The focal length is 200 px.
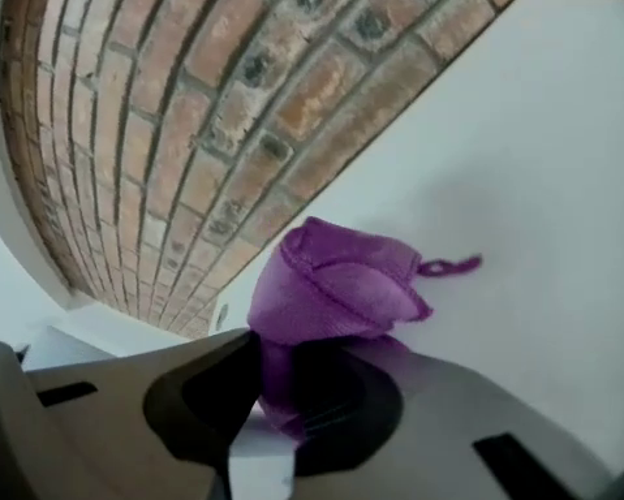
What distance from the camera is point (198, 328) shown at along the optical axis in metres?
0.799

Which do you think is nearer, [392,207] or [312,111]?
[392,207]

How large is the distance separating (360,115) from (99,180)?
437 mm

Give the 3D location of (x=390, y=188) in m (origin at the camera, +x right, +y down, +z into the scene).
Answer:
(0.073, -0.055, 0.175)

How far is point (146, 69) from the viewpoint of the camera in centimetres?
12.1

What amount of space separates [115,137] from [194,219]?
0.613 ft

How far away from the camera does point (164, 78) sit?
0.443 feet

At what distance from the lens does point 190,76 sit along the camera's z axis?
0.462 feet

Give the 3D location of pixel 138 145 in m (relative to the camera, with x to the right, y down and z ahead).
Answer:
(-0.241, -0.147, 0.189)

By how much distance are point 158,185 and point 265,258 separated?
0.221 m

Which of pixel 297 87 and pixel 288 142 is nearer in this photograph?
pixel 297 87

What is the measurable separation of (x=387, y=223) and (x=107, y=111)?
1.233 ft

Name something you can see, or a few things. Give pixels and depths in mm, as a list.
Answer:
- purple cloth (339, 281): 84 mm

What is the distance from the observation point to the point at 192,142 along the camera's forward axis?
20.0cm

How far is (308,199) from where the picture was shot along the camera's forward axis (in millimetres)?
278

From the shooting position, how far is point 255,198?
27.4 cm

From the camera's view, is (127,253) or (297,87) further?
(127,253)

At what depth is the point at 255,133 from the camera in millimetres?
202
